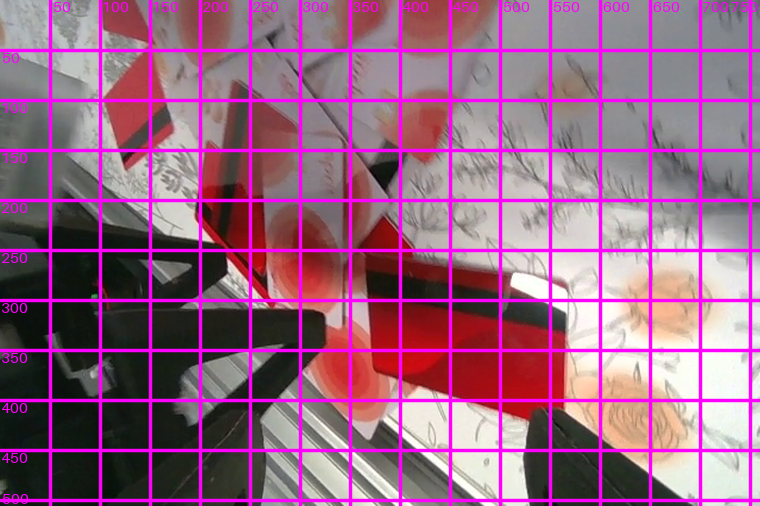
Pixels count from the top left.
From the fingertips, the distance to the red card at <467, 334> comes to 9.8 cm.
